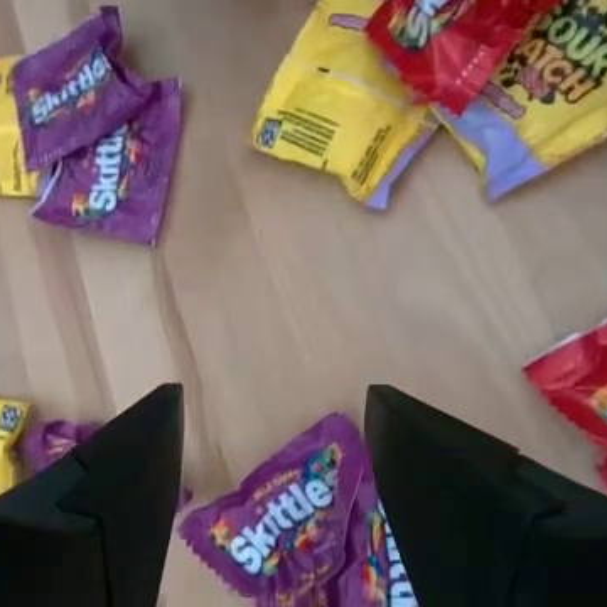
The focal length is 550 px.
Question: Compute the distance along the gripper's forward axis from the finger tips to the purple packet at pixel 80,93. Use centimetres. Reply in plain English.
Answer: Something like 20.2 centimeters.

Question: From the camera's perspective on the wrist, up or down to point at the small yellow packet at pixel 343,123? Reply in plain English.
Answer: Up.

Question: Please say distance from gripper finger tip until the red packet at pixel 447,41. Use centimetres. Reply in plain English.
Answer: About 15.6 centimeters.

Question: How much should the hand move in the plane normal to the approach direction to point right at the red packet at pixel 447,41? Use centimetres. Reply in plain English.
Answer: The alignment correction needed for the red packet at pixel 447,41 in the tool frame is 6.8 centimeters right and 7.6 centimeters up.

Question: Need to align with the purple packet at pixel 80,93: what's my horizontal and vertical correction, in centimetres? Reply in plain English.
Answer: 8.5 centimeters left and 6.0 centimeters up should do it.

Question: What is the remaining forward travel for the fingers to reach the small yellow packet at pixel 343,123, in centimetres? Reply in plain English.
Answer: About 14.2 centimeters, forward only.

